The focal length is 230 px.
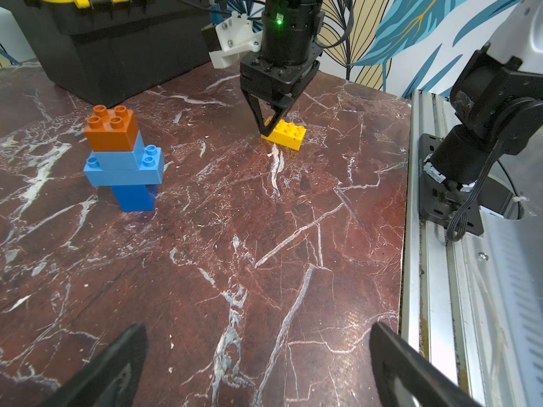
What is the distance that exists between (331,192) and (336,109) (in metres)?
0.225

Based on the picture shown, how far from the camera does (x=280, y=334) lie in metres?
0.196

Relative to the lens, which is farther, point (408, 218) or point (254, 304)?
point (408, 218)

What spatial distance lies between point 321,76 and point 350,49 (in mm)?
107

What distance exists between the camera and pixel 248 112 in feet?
1.345

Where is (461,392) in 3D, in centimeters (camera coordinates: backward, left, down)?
(-6.5, -5.0, 4.7)

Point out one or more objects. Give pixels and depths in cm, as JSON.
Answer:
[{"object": "orange block", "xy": [111, 129], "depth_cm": 17.7}, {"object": "yellow brick", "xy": [285, 133], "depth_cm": 34.8}]

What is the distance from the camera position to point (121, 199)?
0.227 metres

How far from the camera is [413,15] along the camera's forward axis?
50.0cm

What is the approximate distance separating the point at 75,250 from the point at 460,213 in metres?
0.423

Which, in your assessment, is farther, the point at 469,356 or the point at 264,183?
the point at 264,183

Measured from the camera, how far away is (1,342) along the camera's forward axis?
0.157 metres

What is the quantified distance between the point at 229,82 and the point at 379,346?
1.617ft

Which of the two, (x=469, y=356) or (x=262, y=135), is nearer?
(x=469, y=356)

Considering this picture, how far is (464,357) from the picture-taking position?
0.210 metres

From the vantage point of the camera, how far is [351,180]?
13.23 inches

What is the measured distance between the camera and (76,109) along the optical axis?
1.112 ft

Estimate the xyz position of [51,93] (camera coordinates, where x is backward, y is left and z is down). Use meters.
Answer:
(-0.353, 0.366, -0.171)
